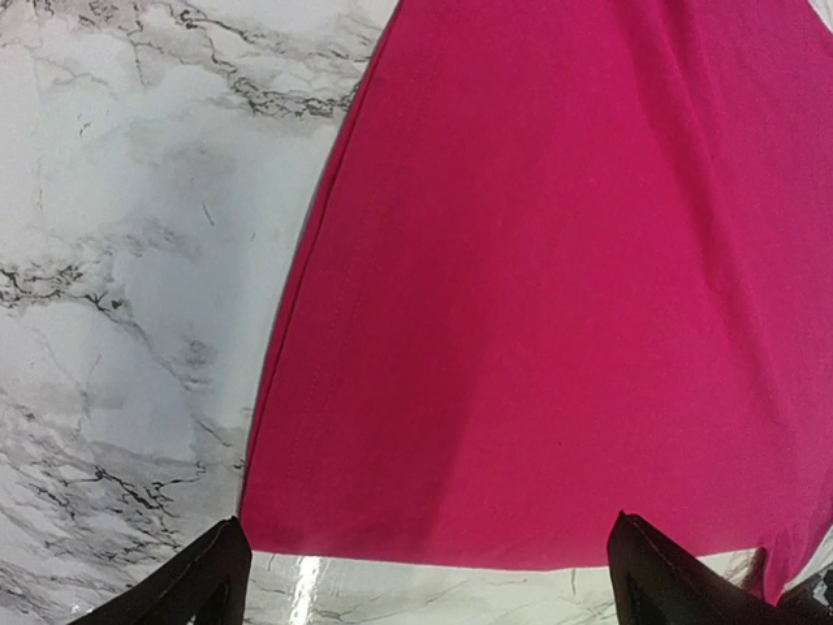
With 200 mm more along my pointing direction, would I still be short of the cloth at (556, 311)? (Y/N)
N
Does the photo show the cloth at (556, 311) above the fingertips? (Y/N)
Y
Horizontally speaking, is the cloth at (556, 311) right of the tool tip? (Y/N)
Y
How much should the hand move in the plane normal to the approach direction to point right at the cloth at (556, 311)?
50 mm to the right / 21 mm up
